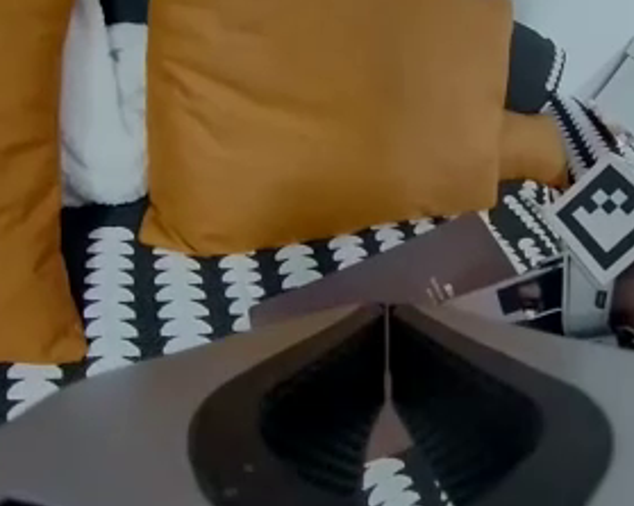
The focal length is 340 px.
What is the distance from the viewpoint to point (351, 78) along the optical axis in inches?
12.88

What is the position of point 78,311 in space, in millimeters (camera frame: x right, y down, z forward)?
(-213, 63, 299)

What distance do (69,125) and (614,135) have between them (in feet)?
3.158

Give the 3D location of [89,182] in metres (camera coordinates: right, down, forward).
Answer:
(-0.240, -0.059, 0.334)

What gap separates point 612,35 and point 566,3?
316mm

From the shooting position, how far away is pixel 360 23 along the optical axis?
1.003 feet

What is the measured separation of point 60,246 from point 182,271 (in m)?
0.125

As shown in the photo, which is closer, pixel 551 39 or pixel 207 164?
pixel 207 164

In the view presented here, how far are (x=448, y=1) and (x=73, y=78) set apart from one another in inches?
17.78

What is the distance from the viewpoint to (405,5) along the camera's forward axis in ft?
1.030

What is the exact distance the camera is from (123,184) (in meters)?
0.354

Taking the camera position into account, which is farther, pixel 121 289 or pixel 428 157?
pixel 428 157

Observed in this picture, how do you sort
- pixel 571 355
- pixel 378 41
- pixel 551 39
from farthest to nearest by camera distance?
pixel 551 39 > pixel 378 41 > pixel 571 355

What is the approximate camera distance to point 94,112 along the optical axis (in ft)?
1.036

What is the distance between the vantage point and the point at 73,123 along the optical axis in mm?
303

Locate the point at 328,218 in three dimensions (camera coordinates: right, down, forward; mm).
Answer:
(13, -38, 400)

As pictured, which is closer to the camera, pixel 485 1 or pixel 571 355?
pixel 571 355

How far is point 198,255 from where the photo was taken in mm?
371

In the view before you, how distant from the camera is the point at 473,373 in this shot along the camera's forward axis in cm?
7.7

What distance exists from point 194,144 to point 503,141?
1.756 feet

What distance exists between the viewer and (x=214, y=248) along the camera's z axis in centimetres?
37.4

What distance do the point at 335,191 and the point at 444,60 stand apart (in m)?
0.218

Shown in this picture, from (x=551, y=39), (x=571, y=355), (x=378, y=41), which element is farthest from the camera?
(x=551, y=39)
